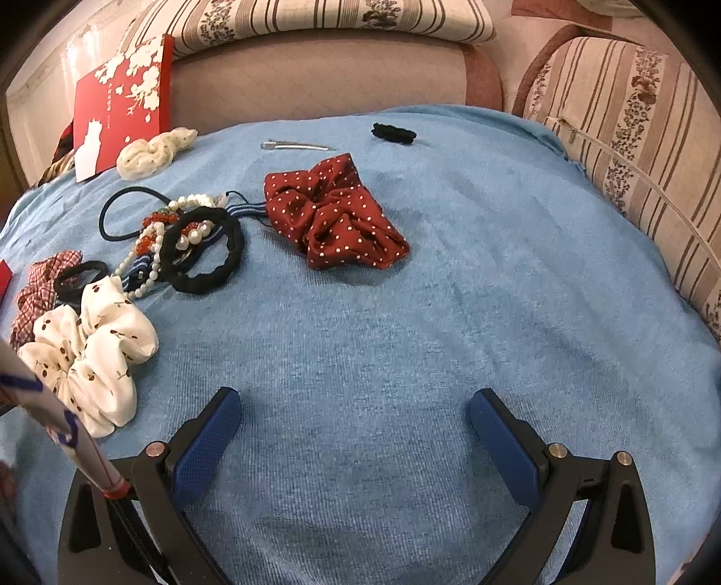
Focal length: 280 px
Where along the depth axis is pixel <412, 405>, counting from the camera?
a: 6 centimeters b: 3 centimeters c: 10 centimeters
c: 10 centimeters
Where along the depth axis is pixel <476, 347>, counting from the camera?
a: 2 centimeters b: 5 centimeters c: 26 centimeters d: 12 centimeters
d: 12 centimeters
Where along the depth axis is pixel <226, 362>, counting from the camera?
a: 11 centimeters b: 4 centimeters c: 6 centimeters d: 8 centimeters
a: 11 centimeters
